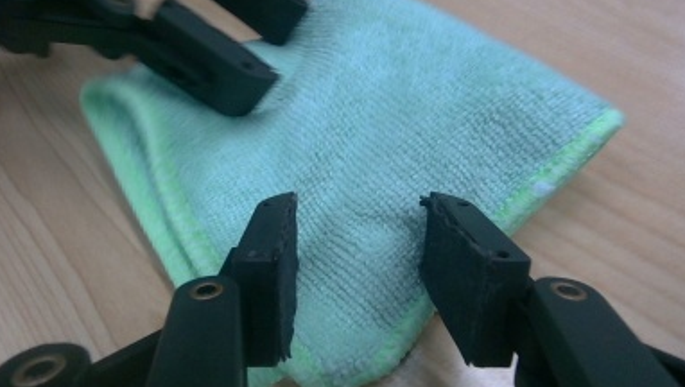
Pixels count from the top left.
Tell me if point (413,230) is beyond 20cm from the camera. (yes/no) no
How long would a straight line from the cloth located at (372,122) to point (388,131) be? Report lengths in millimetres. 6mm
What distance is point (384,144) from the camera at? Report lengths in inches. 4.2in
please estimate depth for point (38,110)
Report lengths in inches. 6.7in
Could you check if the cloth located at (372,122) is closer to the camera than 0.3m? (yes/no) yes
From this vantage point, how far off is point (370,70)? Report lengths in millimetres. 128mm
